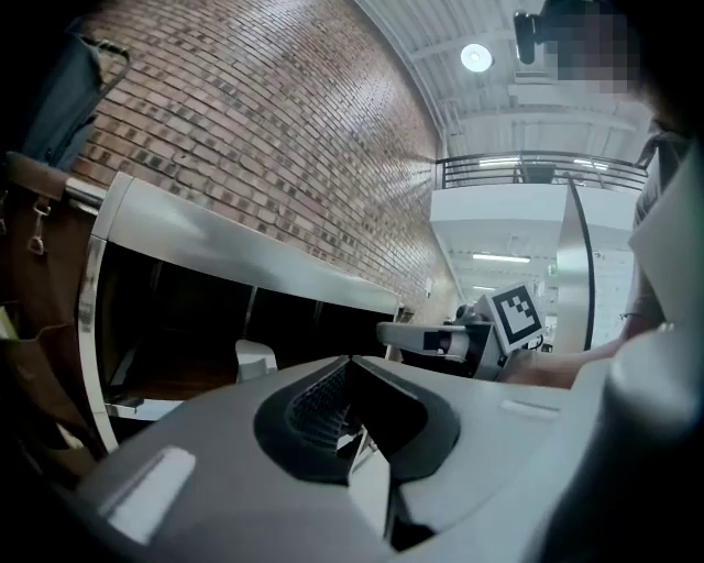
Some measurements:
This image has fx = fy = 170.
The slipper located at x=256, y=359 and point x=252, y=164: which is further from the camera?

point x=252, y=164

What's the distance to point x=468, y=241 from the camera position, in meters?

2.791 meters

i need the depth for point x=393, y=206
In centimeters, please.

155.2 centimeters

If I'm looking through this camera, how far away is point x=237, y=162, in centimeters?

54.5 centimeters

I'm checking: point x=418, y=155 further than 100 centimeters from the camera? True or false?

true

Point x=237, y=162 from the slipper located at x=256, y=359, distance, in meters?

0.774 meters

